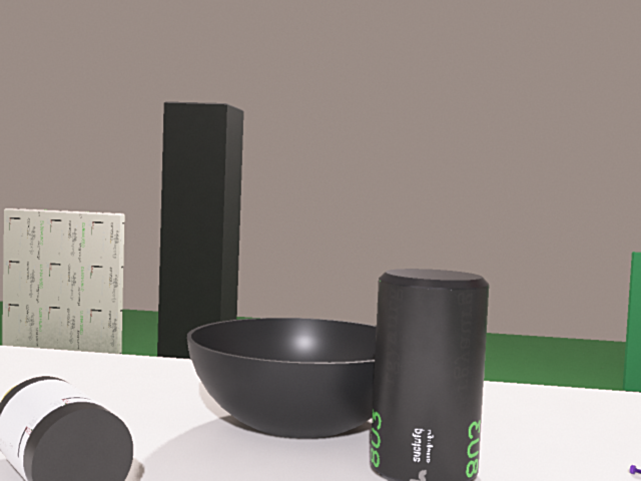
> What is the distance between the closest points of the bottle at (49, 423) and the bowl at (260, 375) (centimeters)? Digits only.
8
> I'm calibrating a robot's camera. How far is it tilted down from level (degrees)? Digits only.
4
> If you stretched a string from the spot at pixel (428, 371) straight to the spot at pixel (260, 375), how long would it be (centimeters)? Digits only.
11
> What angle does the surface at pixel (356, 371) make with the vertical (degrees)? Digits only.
10
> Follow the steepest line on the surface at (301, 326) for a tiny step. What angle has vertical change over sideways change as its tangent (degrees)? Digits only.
79
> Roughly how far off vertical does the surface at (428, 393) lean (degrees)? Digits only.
0
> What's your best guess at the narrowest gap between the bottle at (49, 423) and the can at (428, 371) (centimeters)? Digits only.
14
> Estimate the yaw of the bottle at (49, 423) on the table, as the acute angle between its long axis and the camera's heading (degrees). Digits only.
36
